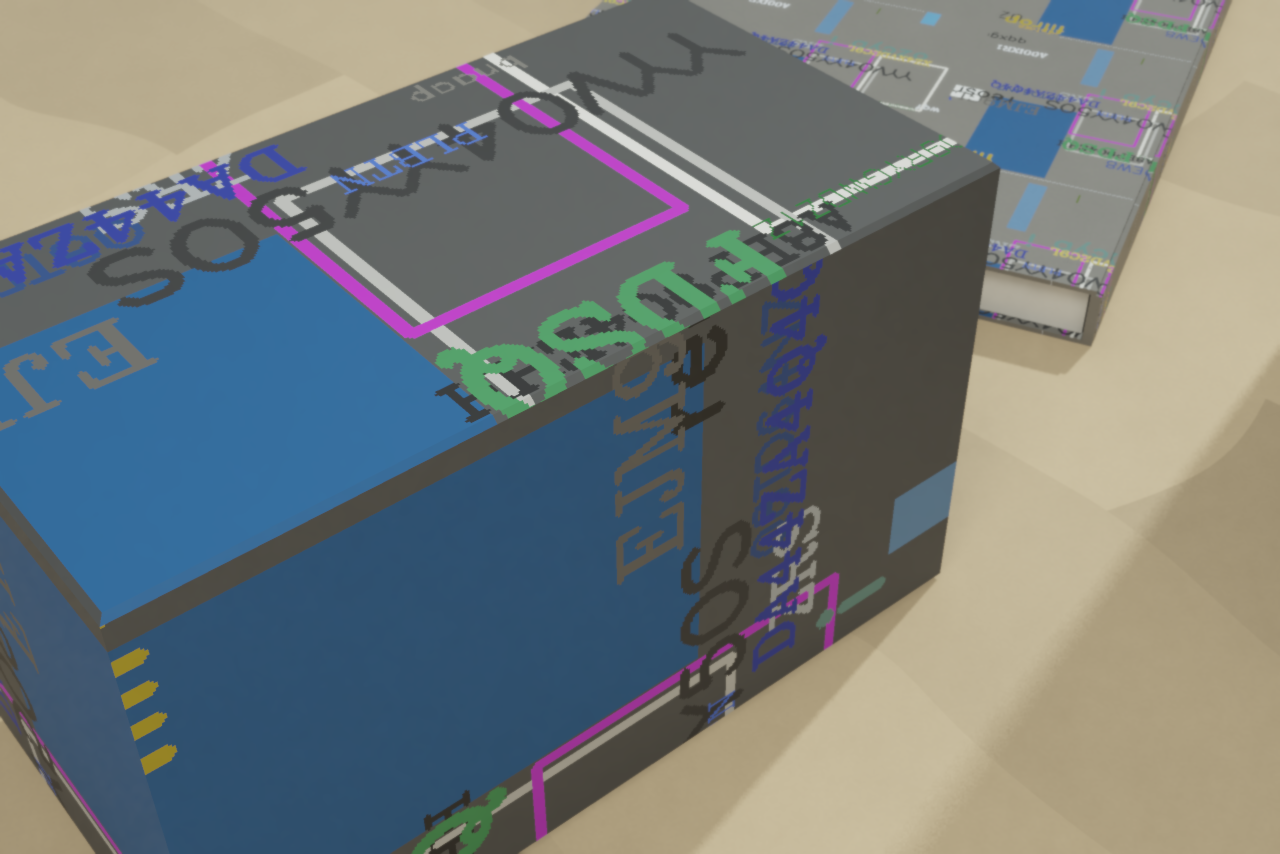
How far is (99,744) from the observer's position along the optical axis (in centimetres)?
19.2

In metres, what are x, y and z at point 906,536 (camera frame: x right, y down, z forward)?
(0.040, 0.017, 0.259)

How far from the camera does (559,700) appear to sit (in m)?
0.220

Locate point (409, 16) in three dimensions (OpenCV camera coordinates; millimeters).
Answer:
(-57, -102, 423)

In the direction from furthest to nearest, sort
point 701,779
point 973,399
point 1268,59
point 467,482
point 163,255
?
1. point 1268,59
2. point 973,399
3. point 701,779
4. point 163,255
5. point 467,482

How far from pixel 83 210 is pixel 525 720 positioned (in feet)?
0.281

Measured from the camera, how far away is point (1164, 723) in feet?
0.820

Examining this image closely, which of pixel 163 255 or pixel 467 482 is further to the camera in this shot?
pixel 163 255

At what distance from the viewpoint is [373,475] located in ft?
0.582

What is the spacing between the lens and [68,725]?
0.204 m

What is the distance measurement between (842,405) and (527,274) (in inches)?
1.94

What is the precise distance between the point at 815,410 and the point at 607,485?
0.036 metres

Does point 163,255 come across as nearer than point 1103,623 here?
Yes

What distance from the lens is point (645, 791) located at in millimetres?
241

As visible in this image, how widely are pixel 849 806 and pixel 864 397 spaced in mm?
58

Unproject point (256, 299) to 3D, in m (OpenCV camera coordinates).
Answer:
(-0.045, -0.015, 0.201)

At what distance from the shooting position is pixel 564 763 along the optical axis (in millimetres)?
228

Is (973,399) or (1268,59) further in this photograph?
(1268,59)

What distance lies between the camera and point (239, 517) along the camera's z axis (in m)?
0.173

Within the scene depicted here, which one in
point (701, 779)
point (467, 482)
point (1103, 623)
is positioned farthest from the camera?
point (1103, 623)

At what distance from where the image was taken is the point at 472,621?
0.655 ft

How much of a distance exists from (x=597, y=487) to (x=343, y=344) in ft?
0.112

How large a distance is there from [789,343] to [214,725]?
3.27 inches
